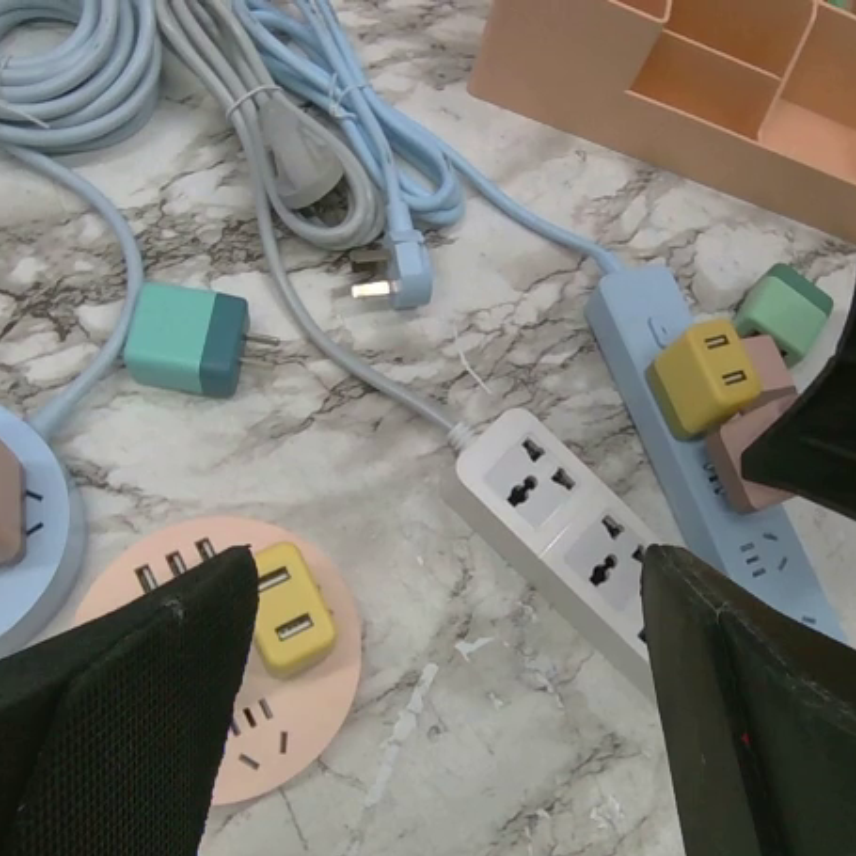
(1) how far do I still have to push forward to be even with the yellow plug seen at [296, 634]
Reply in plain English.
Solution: The axial distance from the jaws to the yellow plug seen at [296, 634] is 5.0 cm.
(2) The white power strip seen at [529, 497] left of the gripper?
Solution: nope
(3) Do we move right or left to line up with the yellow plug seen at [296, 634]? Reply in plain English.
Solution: Measured against the claw, the yellow plug seen at [296, 634] lies left.
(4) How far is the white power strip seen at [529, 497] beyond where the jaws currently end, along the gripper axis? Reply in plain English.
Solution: Projected onto the approach axis, the distance from the fingertips to the white power strip seen at [529, 497] comes to 13.6 cm.
